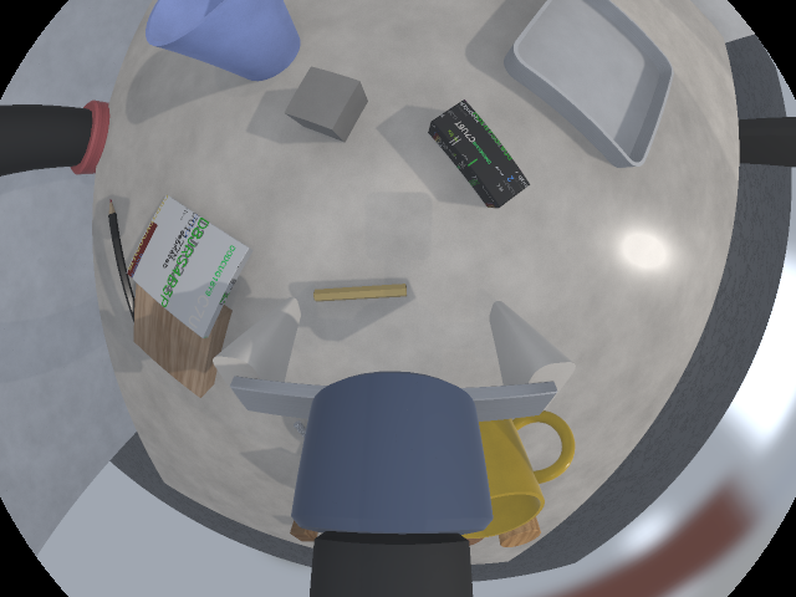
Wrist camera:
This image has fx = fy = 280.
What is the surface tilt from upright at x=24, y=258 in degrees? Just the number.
0
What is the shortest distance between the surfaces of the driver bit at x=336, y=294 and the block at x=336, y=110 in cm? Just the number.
9.5
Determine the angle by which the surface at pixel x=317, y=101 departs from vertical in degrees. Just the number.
90
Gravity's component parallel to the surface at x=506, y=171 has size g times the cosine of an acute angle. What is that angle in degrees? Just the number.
90
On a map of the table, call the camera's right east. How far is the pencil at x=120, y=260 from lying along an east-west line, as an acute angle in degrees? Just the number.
82
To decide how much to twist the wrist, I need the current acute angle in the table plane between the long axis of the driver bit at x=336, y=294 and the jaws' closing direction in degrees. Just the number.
5
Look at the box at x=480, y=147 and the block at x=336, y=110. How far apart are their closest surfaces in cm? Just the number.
4.4
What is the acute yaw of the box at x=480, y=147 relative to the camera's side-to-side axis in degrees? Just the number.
51
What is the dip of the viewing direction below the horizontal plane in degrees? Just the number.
71
